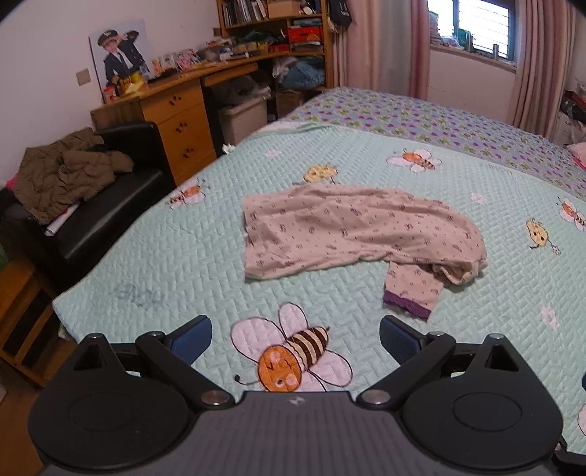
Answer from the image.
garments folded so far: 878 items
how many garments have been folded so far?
878 items
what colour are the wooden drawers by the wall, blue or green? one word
brown
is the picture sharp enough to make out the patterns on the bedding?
yes, it's fairly sharp and the patterns are easy to make out.
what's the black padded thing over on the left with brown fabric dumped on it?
it looks like a black leather-style chair or small sofa.
Tell me which of the surface at column 277, row 116 and the stitched bee at column 293, row 351 sits nearer to the lens.
the stitched bee at column 293, row 351
